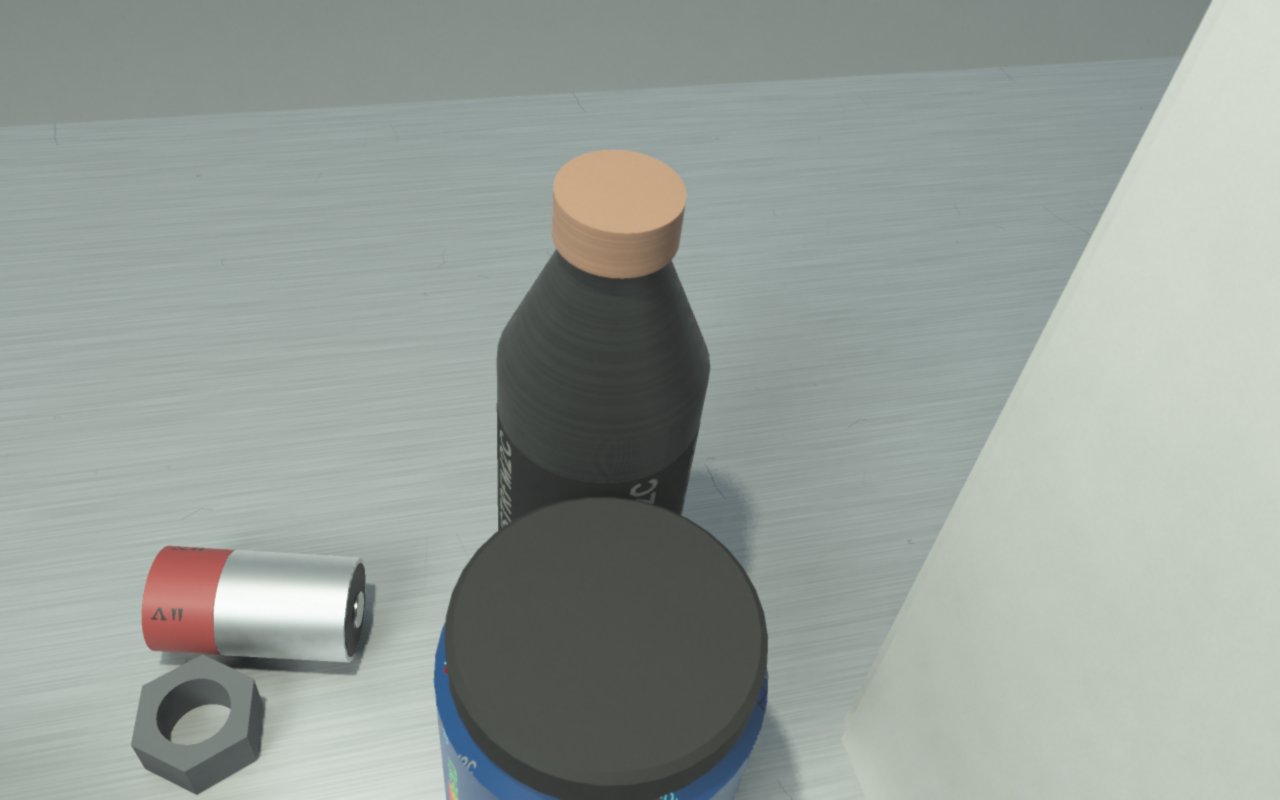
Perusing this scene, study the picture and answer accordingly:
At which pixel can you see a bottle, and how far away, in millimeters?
(603, 348), 258 millimeters

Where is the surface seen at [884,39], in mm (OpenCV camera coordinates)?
(493, -727, 2220)

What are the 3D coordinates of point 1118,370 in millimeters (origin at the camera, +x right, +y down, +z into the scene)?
(87, -5, 200)

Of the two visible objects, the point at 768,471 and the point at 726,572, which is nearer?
the point at 726,572

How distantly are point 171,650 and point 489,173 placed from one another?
27.8cm

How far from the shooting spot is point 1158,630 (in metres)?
0.201

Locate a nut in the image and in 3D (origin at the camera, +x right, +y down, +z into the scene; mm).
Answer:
[184, 698], at (-139, 91, 336)

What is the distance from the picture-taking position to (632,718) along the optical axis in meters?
0.237

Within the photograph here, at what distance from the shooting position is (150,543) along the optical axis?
0.380m

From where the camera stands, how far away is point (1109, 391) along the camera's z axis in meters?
0.204

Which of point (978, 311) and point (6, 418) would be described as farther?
point (978, 311)

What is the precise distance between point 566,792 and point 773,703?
0.142 meters

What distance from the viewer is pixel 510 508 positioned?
31.1 centimetres

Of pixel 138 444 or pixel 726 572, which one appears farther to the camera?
pixel 138 444

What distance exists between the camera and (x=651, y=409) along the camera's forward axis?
268 millimetres

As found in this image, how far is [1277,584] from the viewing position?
17.2cm

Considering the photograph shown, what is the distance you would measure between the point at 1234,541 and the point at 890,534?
0.765 feet

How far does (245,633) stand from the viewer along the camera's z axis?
0.335m

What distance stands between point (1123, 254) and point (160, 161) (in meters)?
0.456
